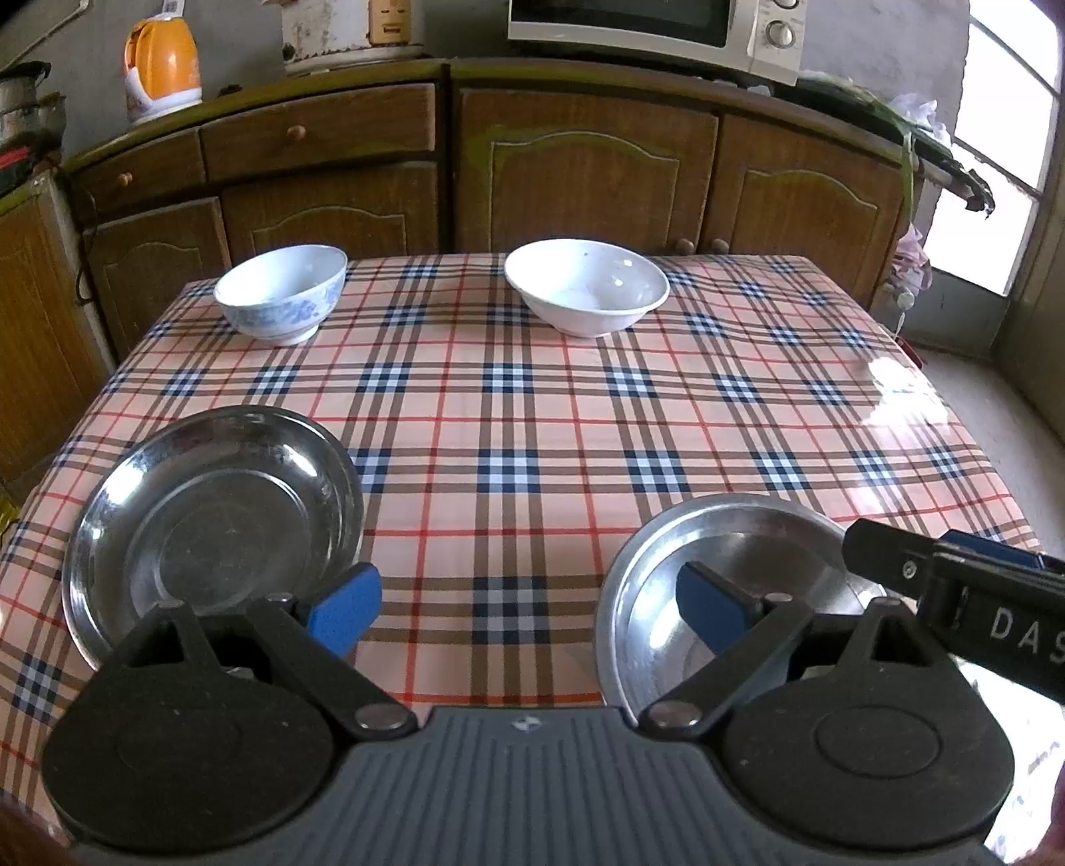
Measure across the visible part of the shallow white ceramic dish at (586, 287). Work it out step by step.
Real size ≈ 14.2 cm
Opposite edges: (505, 275), (664, 301)
Apparent size = √((664 - 505)² + (301 - 275)²) = 161 px
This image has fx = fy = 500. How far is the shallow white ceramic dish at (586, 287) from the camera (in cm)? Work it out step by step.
Depth = focal length × real size / apparent size = 500 × 14.2 / 161 = 44.1 cm
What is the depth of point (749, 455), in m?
0.35
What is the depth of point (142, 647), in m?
0.07
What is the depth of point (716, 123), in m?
0.56
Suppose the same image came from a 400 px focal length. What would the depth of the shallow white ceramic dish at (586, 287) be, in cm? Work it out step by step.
Depth = focal length × real size / apparent size = 400 × 14.2 / 161 = 35.3 cm
